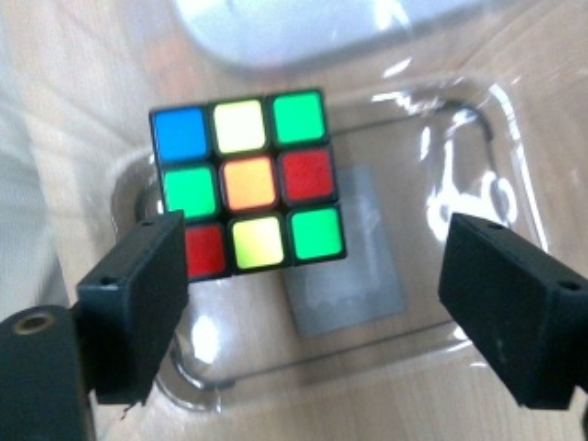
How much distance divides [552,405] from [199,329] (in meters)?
0.143

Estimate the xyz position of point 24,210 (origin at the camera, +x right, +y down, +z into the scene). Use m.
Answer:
(-0.127, -0.005, 0.182)

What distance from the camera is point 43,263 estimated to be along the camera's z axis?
0.184m

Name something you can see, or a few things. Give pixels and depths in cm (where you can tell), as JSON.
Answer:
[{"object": "clear plastic box", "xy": [484, 120]}, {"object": "scrambled puzzle cube", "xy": [248, 184], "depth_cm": 12.6}]

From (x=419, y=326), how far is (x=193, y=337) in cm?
10.7

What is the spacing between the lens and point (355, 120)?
7.44 inches

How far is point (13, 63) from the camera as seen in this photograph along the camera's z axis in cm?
17.7

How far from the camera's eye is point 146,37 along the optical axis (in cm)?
18.0

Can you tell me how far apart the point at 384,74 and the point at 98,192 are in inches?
5.69

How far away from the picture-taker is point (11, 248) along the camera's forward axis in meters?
0.184

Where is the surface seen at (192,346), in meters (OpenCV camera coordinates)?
(-0.047, 0.058, 0.183)

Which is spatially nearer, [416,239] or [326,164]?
[326,164]

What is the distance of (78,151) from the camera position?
0.179 m

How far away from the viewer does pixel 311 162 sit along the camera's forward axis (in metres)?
0.126

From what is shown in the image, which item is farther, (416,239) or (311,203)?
(416,239)

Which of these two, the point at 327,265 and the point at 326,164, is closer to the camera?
the point at 326,164

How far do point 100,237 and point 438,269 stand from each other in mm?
159

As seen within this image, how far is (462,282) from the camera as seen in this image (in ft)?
0.315
